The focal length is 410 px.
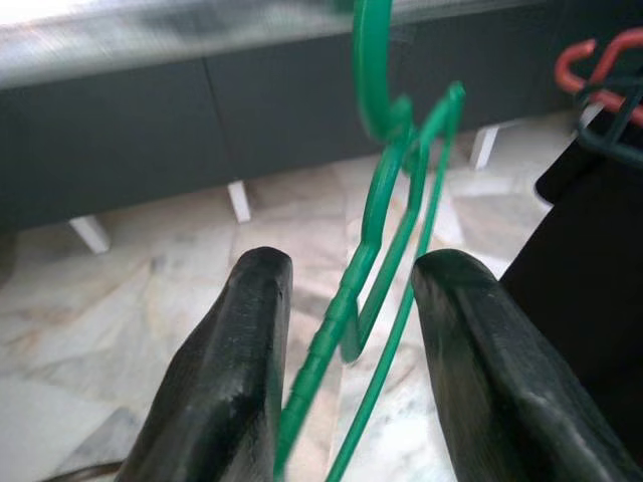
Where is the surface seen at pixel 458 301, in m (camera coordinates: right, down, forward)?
(0.024, 0.011, 0.075)

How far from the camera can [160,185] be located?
88.3cm

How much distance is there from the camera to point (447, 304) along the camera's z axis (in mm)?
78

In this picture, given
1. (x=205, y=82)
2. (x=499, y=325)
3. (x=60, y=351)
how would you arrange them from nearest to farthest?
1. (x=499, y=325)
2. (x=205, y=82)
3. (x=60, y=351)

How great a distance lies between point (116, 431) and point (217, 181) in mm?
552

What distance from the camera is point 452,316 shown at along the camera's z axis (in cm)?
7.5

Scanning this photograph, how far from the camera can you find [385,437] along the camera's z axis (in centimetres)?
78.3

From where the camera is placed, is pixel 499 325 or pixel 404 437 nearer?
pixel 499 325

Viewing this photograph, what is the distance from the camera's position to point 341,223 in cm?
111.5

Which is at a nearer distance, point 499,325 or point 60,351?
point 499,325

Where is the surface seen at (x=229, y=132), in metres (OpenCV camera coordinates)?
(-0.196, -0.226, 0.836)

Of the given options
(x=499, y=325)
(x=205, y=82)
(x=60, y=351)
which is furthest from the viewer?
(x=60, y=351)

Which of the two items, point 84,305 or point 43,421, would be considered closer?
point 43,421

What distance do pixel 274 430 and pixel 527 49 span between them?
3.312 ft

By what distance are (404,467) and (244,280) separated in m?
0.802

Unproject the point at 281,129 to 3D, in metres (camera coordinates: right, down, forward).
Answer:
(-0.091, -0.239, 0.859)

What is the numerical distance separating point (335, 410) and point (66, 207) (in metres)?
0.702

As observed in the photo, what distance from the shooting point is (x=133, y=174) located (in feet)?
2.791

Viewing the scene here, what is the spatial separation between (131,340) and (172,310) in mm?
108

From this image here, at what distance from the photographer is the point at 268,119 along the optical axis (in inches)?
32.95

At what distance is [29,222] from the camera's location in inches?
33.91

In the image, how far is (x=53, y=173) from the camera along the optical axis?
81.2 cm
